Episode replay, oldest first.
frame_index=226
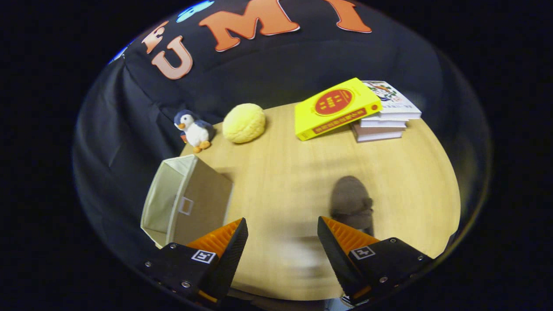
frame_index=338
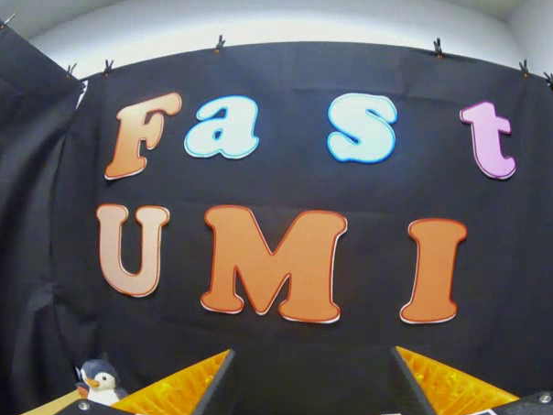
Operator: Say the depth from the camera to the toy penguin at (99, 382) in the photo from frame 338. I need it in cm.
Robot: 50.9cm
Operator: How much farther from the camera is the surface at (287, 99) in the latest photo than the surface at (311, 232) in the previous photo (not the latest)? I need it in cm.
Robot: 64.2cm
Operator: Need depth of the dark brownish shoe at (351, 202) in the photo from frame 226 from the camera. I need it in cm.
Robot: 21.7cm
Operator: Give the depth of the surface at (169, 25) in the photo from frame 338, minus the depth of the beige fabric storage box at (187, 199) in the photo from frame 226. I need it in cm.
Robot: 113.3cm
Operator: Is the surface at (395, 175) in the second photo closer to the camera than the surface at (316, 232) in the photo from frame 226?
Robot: nope
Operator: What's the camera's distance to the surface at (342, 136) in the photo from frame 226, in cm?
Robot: 39.2cm
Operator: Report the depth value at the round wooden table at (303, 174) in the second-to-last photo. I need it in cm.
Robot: 36.0cm
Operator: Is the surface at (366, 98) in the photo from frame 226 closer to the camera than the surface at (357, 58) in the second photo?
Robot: yep
